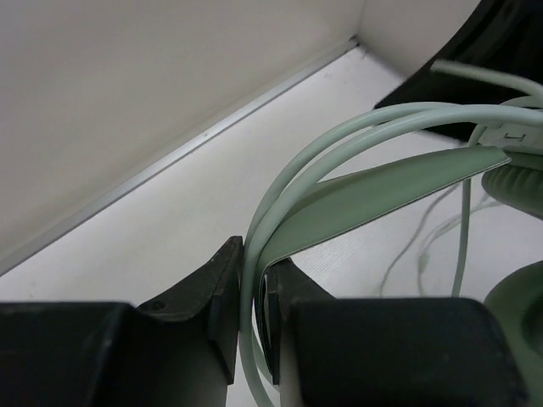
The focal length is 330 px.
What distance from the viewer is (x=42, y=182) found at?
520 mm

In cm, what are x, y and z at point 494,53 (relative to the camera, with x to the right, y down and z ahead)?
(12.0, -8.4, 17.8)

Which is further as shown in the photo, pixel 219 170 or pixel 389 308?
pixel 219 170

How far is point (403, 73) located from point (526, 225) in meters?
0.403

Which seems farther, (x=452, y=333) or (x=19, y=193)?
(x=19, y=193)

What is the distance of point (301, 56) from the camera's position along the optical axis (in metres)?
0.717

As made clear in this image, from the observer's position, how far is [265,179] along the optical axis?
0.608 metres

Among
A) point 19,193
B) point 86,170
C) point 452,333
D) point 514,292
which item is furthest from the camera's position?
point 86,170

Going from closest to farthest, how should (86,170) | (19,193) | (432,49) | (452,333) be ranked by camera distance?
(452,333) < (19,193) < (86,170) < (432,49)

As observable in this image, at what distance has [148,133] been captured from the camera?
59.3 centimetres

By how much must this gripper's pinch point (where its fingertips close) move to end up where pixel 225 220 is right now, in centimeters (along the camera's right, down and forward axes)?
(-7.8, 0.6, 42.5)

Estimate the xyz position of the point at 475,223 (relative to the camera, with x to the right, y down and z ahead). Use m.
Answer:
(0.345, 0.026, 0.562)

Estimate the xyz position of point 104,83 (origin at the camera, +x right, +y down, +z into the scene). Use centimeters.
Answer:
(-24.0, -17.7, 46.7)

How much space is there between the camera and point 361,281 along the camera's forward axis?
524mm

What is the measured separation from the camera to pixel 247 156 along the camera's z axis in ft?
2.068

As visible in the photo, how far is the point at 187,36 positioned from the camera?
0.497 metres

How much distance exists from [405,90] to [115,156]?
0.512 meters

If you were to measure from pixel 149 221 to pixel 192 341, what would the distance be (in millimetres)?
567

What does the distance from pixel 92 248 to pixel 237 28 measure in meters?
0.441

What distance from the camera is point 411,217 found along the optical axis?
1.869 feet

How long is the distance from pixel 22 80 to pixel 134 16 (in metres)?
0.157

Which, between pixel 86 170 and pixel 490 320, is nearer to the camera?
pixel 490 320

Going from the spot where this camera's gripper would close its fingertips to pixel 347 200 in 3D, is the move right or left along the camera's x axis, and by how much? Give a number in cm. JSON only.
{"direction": "right", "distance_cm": 3.1}

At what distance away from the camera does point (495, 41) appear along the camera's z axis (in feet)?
0.570

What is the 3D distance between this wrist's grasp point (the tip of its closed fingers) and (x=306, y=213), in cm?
3.9

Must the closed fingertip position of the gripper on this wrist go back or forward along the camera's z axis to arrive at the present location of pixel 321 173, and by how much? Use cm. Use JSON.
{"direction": "back", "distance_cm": 3.2}

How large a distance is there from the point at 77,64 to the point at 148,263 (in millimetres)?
306
